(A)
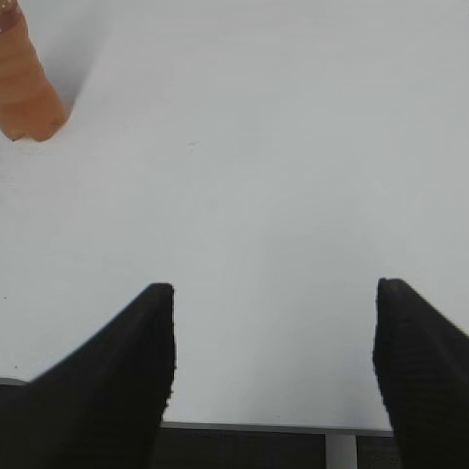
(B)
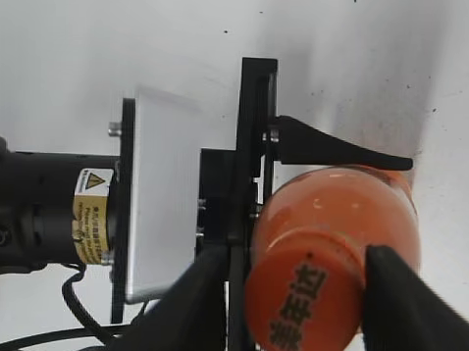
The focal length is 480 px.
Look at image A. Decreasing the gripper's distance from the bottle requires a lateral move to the left.
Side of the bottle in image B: right.
